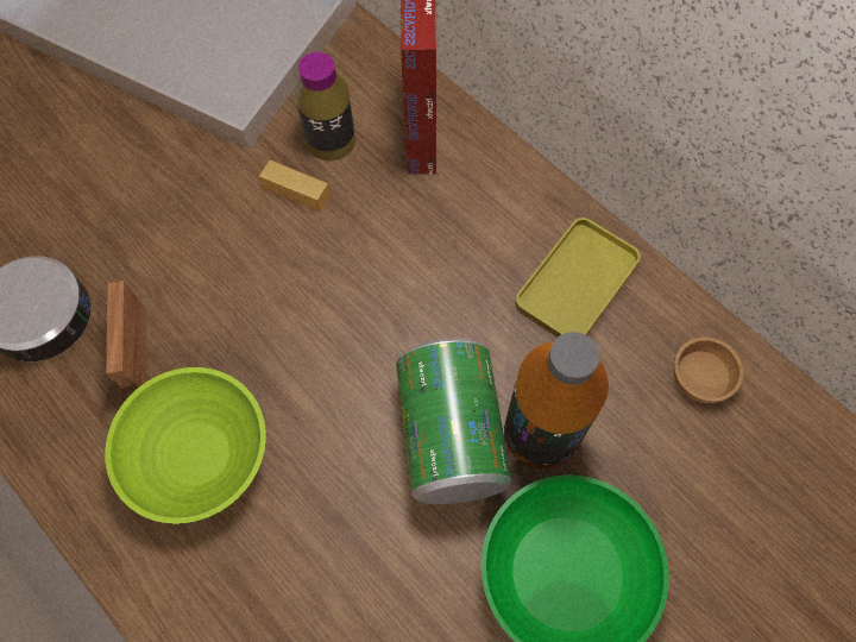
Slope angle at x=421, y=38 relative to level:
0 deg
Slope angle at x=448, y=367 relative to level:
2 deg
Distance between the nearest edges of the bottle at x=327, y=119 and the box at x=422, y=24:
0.05 m
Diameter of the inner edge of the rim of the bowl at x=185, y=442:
0.11 m
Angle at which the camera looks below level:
67 deg
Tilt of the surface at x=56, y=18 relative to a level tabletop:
0 deg
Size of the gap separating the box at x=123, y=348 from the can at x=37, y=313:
0.03 m
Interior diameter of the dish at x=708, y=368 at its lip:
0.05 m
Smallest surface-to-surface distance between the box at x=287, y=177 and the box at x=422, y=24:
0.07 m
